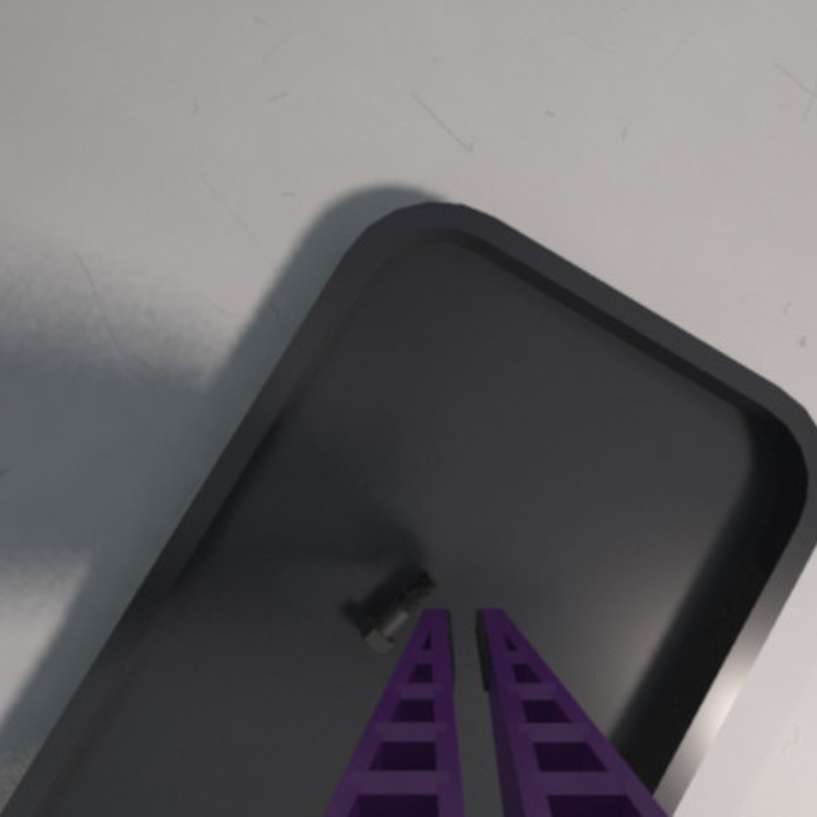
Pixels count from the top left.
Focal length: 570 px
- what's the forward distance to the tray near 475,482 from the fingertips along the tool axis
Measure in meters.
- 0.027 meters.
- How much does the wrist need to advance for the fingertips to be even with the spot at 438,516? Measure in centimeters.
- 2.4 centimeters.
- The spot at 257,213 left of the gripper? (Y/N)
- Y.
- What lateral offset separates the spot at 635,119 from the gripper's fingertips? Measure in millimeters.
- Right: 48 millimeters.
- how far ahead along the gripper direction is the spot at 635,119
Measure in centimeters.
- 6.8 centimeters.
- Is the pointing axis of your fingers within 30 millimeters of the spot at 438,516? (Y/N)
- Y.
